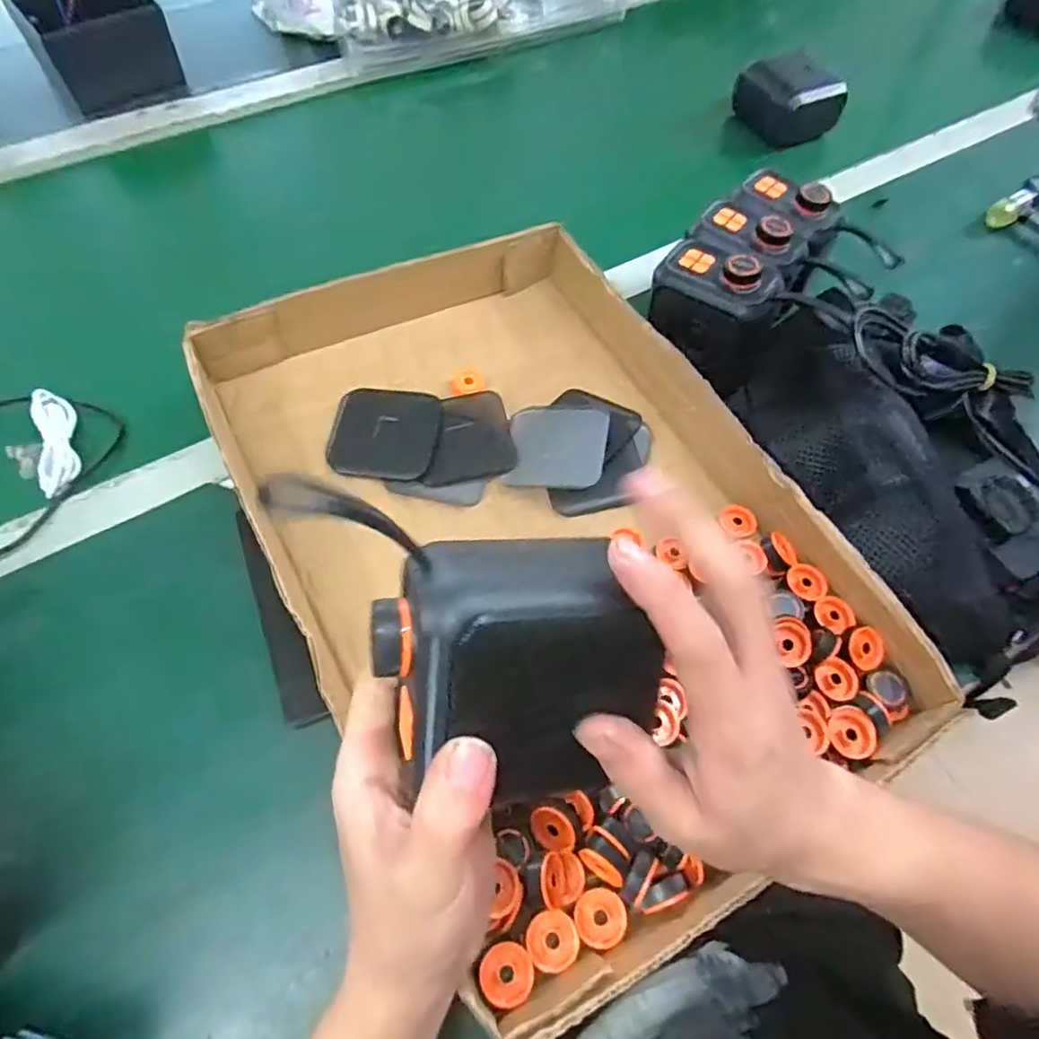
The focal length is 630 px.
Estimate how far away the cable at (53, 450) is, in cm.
46.6
